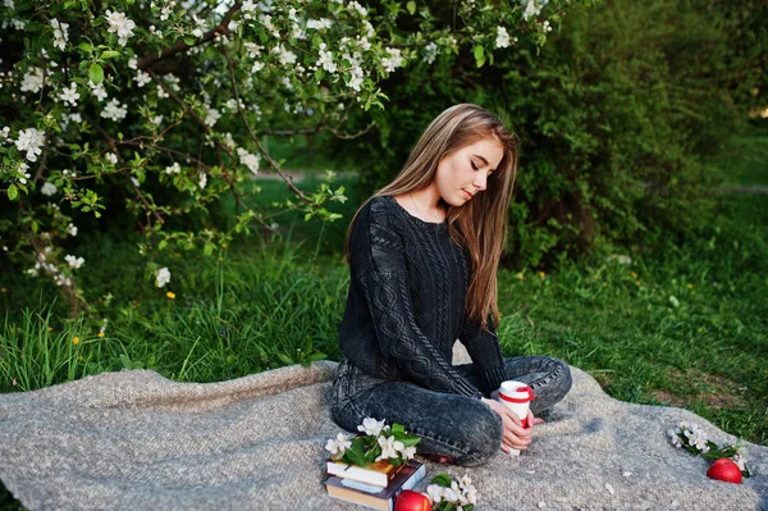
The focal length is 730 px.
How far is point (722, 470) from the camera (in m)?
2.535
